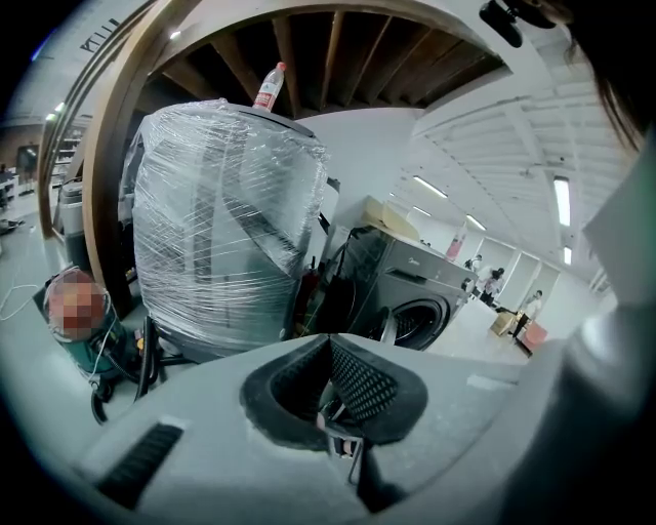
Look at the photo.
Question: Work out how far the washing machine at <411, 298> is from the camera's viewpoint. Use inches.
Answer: 22.2 inches.

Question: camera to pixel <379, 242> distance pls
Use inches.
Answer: 22.5 inches.

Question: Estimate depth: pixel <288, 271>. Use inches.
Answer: 19.8 inches.

